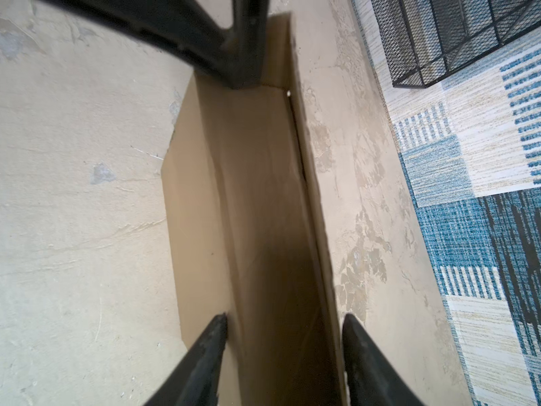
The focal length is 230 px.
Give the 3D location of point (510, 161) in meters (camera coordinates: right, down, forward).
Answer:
(0.442, -0.071, 0.392)

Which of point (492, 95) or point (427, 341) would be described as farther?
point (427, 341)

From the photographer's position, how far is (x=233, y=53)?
82mm

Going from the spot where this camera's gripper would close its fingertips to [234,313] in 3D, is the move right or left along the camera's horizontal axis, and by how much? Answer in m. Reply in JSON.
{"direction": "left", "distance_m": 0.019}

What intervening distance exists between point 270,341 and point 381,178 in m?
0.43

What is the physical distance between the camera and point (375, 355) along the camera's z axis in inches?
2.75

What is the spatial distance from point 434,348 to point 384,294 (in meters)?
0.20

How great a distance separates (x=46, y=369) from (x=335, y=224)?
1.060ft

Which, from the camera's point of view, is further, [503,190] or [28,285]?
[503,190]

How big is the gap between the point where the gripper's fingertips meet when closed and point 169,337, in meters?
0.16

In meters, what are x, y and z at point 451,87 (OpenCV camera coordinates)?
(0.362, -0.215, 0.431)

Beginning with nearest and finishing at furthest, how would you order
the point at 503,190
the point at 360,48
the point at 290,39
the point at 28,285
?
the point at 290,39 → the point at 28,285 → the point at 503,190 → the point at 360,48

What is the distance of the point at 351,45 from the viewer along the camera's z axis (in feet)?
1.52

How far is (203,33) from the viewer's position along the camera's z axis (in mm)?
75

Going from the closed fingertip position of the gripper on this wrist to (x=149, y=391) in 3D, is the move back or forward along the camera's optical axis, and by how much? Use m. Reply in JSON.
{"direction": "forward", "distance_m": 0.103}

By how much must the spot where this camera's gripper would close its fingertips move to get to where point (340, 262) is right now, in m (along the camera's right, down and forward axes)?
(0.104, 0.035, 0.249)

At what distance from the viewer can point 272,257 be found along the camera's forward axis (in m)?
0.09

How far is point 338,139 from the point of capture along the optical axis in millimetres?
389

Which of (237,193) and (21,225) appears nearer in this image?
(237,193)

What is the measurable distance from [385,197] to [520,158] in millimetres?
235

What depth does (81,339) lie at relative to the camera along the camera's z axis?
182 millimetres

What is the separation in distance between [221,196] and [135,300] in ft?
0.55

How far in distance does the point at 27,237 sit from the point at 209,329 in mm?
178

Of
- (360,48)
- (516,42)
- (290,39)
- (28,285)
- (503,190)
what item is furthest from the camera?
(360,48)

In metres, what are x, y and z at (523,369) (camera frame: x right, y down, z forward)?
(0.532, 0.327, 0.452)

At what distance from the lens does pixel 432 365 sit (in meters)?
0.44

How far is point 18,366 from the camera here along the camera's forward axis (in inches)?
6.44
